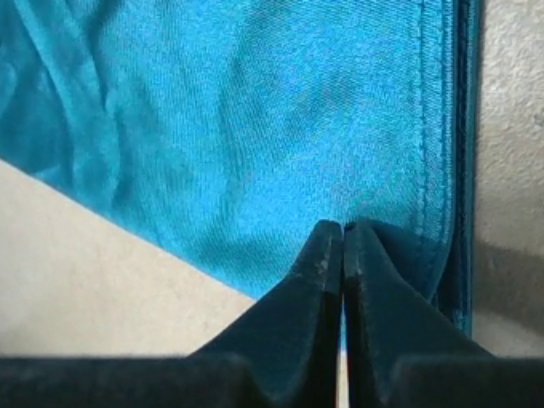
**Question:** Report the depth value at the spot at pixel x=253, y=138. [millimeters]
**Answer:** 163

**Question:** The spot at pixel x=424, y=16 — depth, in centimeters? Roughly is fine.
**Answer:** 11

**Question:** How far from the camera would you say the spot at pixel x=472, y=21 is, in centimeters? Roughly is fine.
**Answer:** 11

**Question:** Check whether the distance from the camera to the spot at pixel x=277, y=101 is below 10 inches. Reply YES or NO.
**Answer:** YES.

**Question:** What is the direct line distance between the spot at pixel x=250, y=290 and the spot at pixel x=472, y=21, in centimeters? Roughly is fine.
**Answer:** 11

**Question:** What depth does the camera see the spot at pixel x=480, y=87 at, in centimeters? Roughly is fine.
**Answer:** 11

